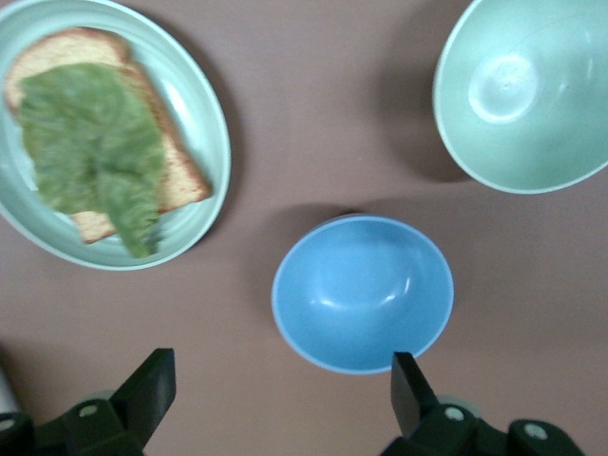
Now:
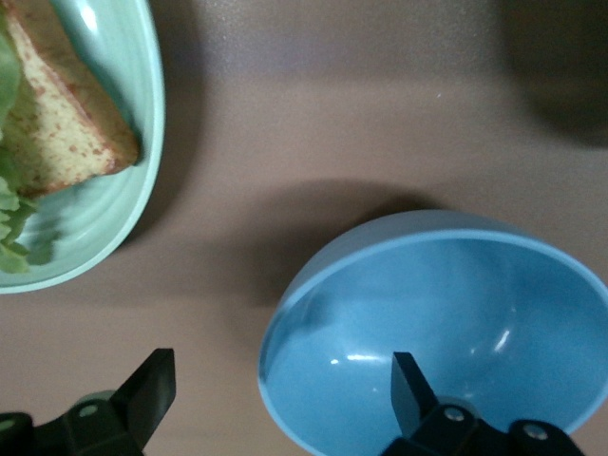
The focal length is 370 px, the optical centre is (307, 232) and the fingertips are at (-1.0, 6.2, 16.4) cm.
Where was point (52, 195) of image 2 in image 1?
[165, 214]
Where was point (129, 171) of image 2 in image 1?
[204, 201]
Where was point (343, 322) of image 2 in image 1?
[317, 281]
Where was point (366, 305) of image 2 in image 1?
[328, 268]
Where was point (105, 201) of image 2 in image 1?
[188, 219]
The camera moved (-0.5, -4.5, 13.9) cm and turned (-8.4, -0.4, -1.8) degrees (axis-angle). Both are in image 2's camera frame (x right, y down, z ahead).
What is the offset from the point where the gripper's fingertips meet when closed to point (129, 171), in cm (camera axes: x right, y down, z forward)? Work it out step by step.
Same point in image 1: (204, 201)
Lens distortion: small
Without the rotation = (204, 201) rotated by (8.4, 0.4, 1.8) degrees = (206, 142)
Disparity in x = 206 - 129 = 77 px
Pixels from centre = 206 - 307 = -101 px
Depth = (focal length · move right - pixels from centre · move ahead) / disparity = (370 · (-0.5) - (-101) · 13.9) / 77 = (-185 - (-1403.9)) / 77 = 1218.9 / 77 = 15.8 cm
Right of the camera = (x - centre x) · depth / focal length = (129 - 307) · 15.8 / 370 = -7.6 cm
Down from the camera = (y - centre y) · depth / focal length = (171 - 232) · 15.8 / 370 = -2.6 cm
Offset = (right, down, depth) - fingertips = (-7.6, -2.6, 15.8) - (-1.0, 6.2, 16.4) = (-6.6, -8.8, -0.6) cm
Would the fingertips close on that exact spot? no
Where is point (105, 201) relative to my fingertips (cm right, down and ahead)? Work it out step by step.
Same point in image 1: (188, 219)
Lens distortion: small
Without the rotation = (188, 219) rotated by (8.4, 0.4, 1.8) degrees = (190, 160)
Disparity in x = 190 - 105 = 85 px
Pixels from centre = 190 - 307 = -117 px
Depth = (focal length · move right - pixels from centre · move ahead) / disparity = (370 · (-0.5) - (-117) · 13.9) / 85 = (-185 - (-1626.3)) / 85 = 1441.3 / 85 = 17.0 cm
Right of the camera = (x - centre x) · depth / focal length = (105 - 307) · 17.0 / 370 = -9.3 cm
Down from the camera = (y - centre y) · depth / focal length = (201 - 232) · 17.0 / 370 = -1.4 cm
Offset = (right, down, depth) - fingertips = (-9.3, -1.4, 17.0) - (-1.0, 6.2, 16.4) = (-8.3, -7.6, 0.6) cm
Would the fingertips close on that exact spot? no
